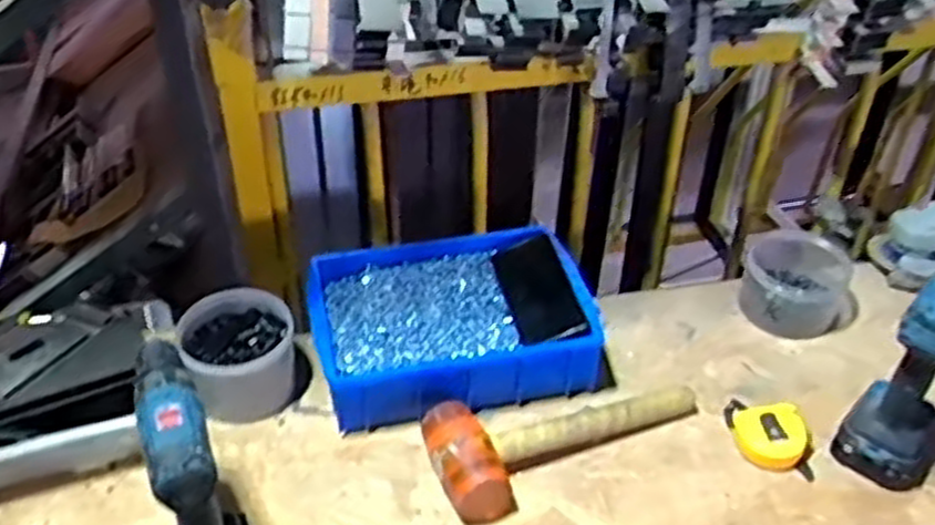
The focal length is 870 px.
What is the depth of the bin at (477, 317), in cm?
96.6
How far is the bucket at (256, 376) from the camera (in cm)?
92.1
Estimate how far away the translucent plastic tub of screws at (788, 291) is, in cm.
102.5
